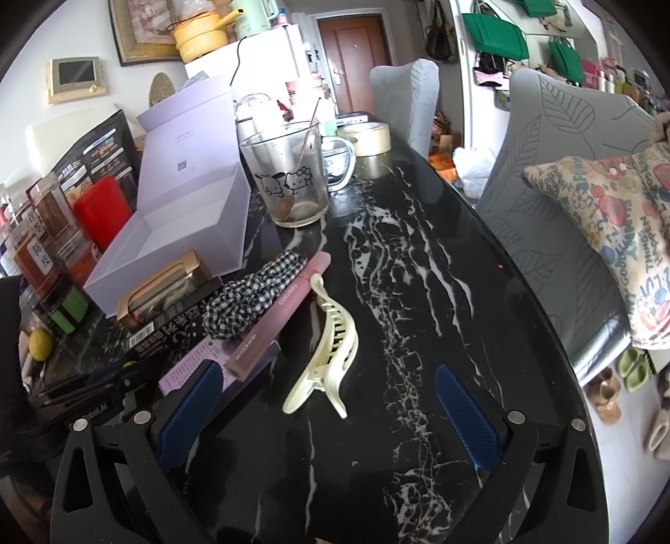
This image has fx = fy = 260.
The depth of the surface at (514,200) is 34.0 cm.
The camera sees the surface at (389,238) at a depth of 24.5 cm.
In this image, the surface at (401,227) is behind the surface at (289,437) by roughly 12.1 cm.
